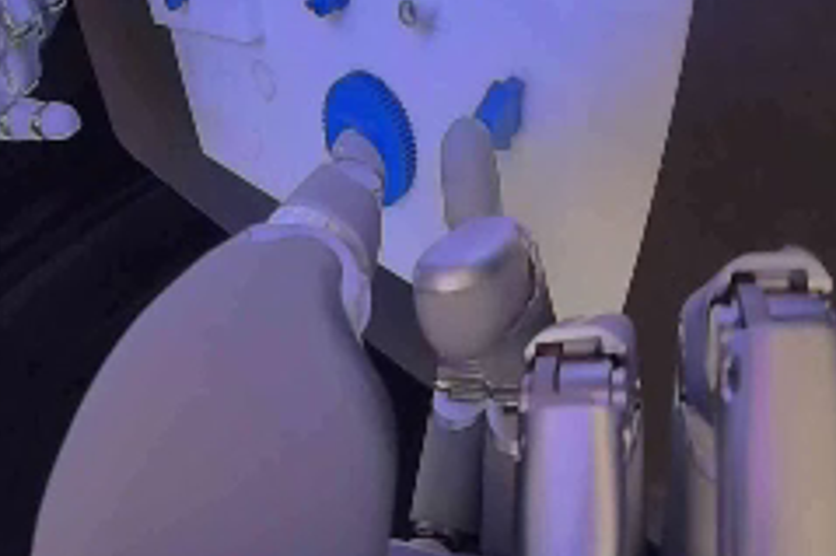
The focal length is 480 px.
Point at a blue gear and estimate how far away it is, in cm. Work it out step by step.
Position in the image: (358, 99)
Opposite edges: (330, 89), (414, 173)
Apparent size = √((414 − 330)² + (173 − 89)²) = 119 px
Actual size ≈ 5.7 cm
Distance = focal length × actual size ÷ apparent size = 480 × 5.7 ÷ 119 = 23.0 cm
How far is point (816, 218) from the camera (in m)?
0.123
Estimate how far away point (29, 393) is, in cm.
75.3
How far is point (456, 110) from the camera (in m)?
0.210
